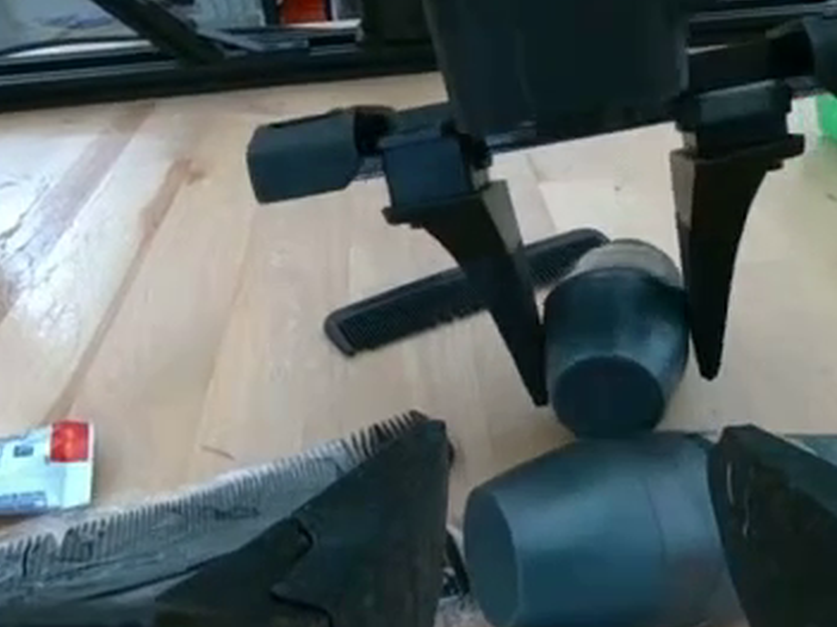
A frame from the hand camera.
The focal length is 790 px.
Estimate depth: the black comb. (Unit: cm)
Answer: Roughly 30.2 cm.
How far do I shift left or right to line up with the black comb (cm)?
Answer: Left 3.7 cm.
